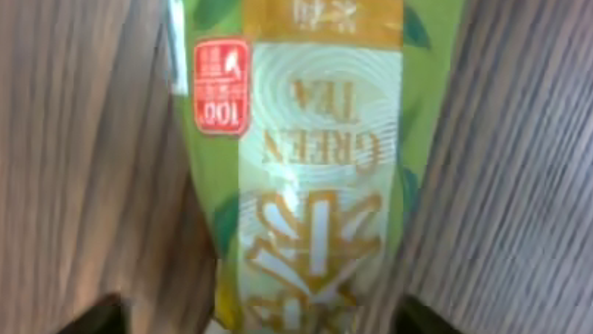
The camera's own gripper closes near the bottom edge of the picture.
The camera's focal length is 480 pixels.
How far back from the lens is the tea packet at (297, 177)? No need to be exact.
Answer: About 3 inches
